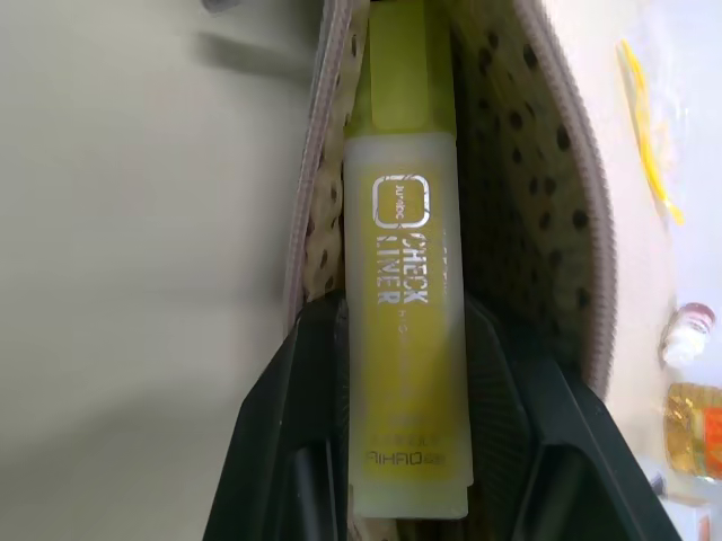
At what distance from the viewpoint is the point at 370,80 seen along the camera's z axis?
0.295 feet

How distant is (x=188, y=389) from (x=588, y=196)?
0.317ft

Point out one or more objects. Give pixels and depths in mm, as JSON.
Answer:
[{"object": "highlighter", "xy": [402, 293], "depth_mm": 86}]

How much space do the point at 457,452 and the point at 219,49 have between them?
11.9 cm

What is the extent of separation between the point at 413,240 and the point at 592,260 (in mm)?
32

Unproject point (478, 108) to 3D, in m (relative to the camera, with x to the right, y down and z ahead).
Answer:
(0.026, -0.034, 0.094)

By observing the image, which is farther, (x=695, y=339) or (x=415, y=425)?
(x=695, y=339)

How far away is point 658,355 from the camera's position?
0.481 m

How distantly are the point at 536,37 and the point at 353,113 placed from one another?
36 mm

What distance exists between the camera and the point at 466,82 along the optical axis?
3.74 inches

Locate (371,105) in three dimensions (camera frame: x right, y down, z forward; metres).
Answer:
(0.003, -0.033, 0.090)

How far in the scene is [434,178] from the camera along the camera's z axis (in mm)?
88

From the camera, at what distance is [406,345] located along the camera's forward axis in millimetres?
86

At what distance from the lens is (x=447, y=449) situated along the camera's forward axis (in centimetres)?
8.4

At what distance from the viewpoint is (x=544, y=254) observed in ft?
0.262

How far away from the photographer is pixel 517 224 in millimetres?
88
